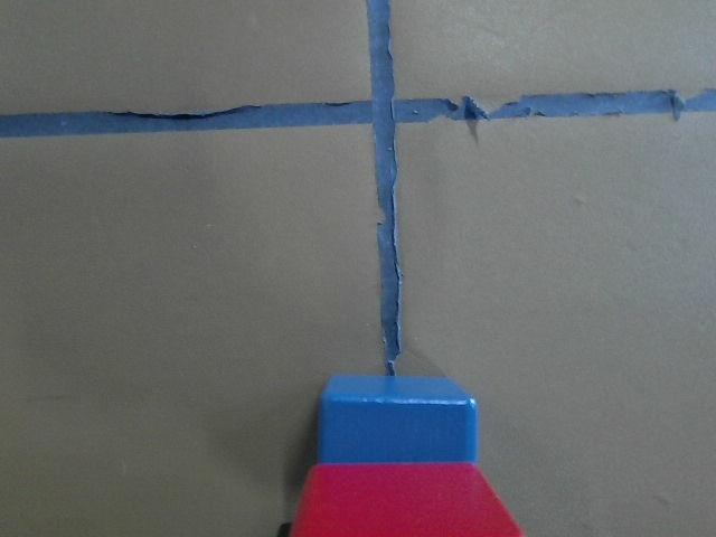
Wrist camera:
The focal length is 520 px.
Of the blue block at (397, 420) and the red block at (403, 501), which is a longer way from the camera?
I think the blue block.
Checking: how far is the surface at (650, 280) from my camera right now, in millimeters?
219 mm or so.
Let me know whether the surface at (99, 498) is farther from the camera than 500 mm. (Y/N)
N
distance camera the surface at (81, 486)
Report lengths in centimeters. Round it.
That's 21 cm.
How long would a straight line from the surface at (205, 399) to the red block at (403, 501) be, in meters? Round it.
About 0.11 m, straight-line.
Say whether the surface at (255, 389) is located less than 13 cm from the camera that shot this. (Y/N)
N
